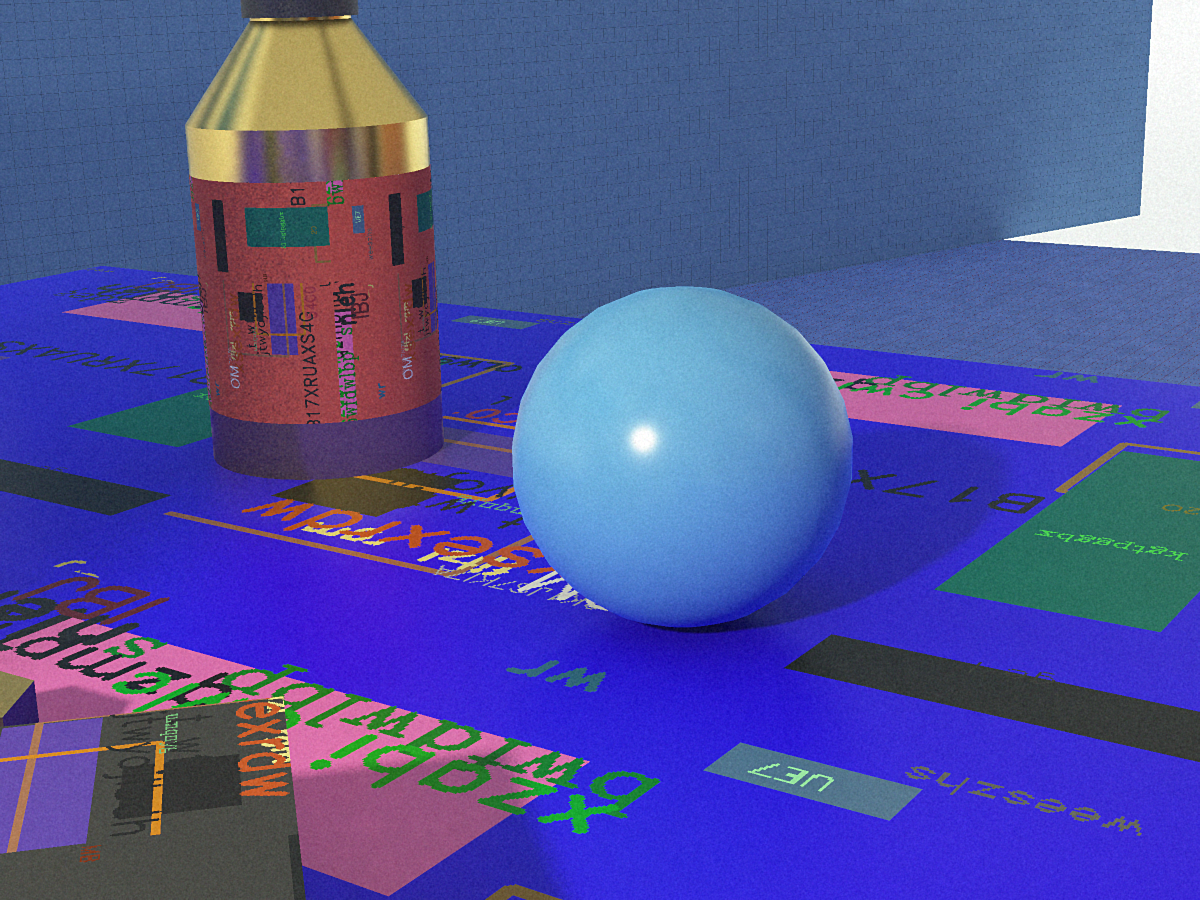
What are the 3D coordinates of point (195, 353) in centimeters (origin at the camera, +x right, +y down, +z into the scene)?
(-14.1, -3.4, 60.5)

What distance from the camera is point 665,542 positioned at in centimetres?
31.2

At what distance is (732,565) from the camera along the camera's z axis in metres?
0.316

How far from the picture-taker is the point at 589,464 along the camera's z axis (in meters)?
0.313

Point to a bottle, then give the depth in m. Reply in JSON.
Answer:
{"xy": [315, 251], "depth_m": 0.435}

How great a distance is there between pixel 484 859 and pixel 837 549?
15.3cm

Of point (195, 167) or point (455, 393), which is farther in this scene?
point (455, 393)

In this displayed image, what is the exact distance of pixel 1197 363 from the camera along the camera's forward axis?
337.0 cm

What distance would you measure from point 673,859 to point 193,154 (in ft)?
0.849

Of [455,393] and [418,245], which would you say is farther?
[455,393]

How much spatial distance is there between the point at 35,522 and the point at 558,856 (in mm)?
214

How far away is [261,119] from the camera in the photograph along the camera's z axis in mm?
429

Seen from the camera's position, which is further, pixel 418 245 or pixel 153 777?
pixel 418 245

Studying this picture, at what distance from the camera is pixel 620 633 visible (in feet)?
1.123

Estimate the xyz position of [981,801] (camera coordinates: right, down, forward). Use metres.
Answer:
(0.059, 0.055, 0.271)

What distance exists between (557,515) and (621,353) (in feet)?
0.106

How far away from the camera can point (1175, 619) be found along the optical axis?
342 mm

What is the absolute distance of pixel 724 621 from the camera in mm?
334
